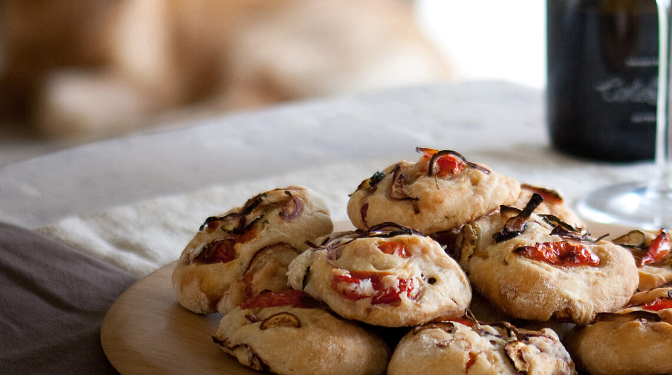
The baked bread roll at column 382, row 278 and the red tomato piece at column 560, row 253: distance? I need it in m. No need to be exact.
0.08m

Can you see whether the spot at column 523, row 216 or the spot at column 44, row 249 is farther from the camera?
The spot at column 44, row 249

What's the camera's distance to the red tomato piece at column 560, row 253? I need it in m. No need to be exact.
0.47m

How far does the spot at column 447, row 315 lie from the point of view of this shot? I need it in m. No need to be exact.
0.45m

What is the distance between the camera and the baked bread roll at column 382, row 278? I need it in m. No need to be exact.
0.44m

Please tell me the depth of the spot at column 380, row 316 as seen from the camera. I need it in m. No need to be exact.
0.44m

